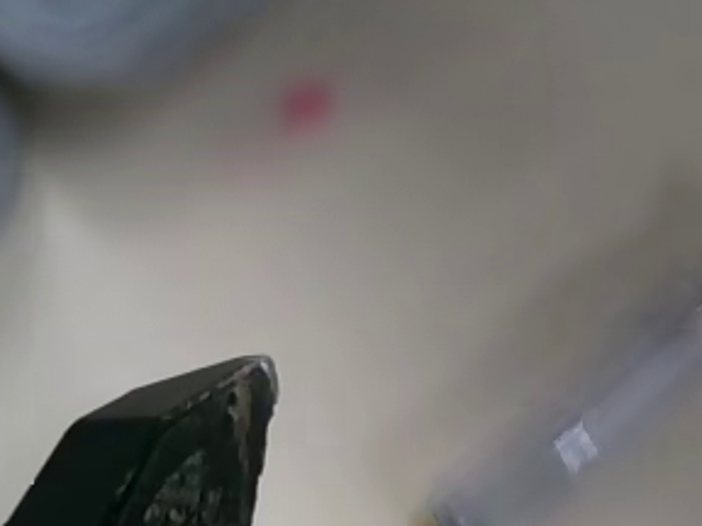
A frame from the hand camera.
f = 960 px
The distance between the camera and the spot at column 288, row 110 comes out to 15 centimetres.
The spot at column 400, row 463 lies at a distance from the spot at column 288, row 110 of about 6 centimetres.
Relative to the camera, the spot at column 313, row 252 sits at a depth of 15 centimetres.
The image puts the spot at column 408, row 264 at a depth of 15 centimetres.
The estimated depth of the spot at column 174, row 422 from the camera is 8 centimetres.
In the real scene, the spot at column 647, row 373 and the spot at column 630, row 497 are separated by 2 centimetres, point to point.
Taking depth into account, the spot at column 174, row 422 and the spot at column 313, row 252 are 8 centimetres apart.
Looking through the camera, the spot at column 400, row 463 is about 15 centimetres away.
